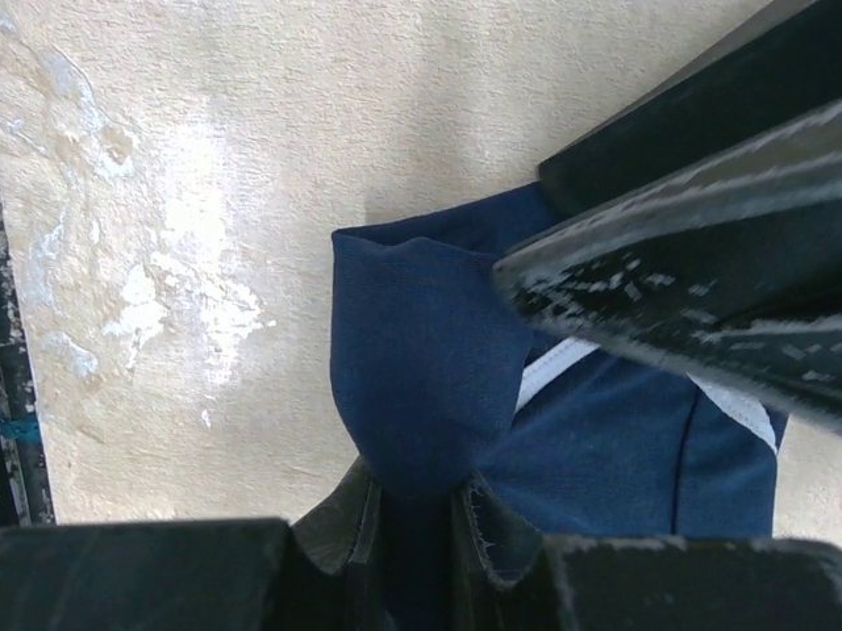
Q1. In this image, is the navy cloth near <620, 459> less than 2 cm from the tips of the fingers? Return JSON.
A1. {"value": false}

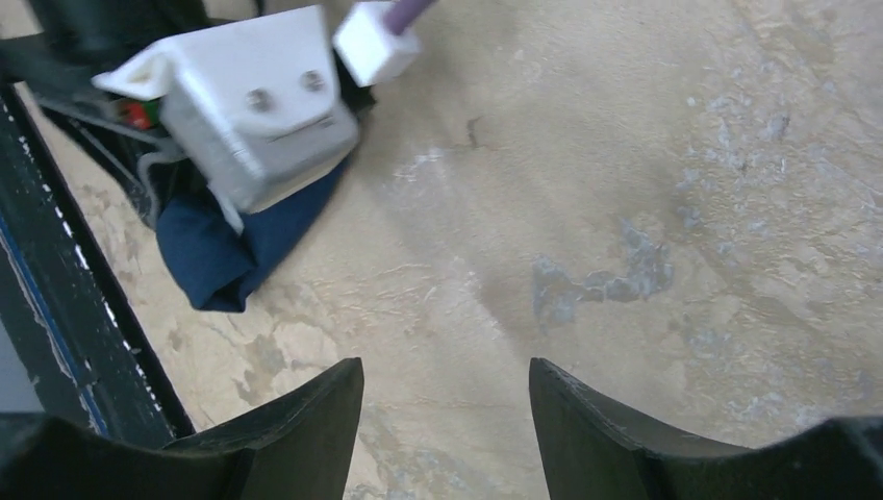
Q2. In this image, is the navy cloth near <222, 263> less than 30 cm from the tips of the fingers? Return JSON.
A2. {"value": true}

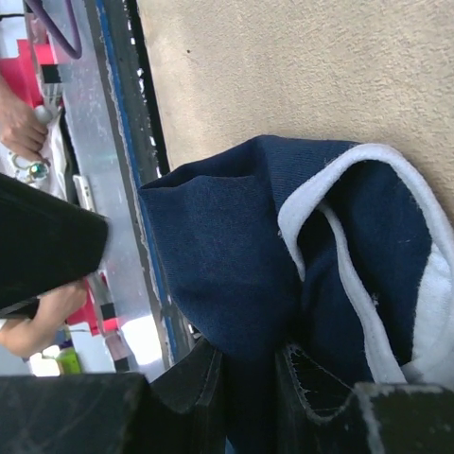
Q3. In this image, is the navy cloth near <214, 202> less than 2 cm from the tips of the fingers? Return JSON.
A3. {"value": false}

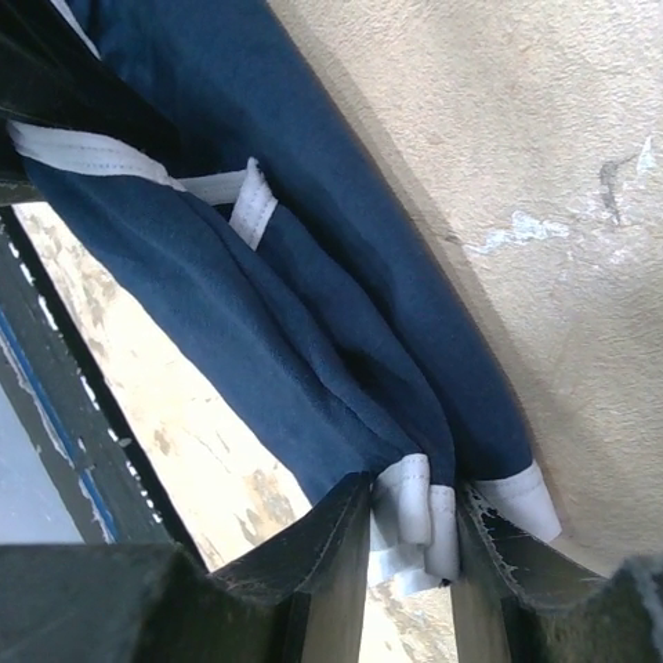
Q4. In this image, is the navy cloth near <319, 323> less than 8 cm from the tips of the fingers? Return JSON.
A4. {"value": true}

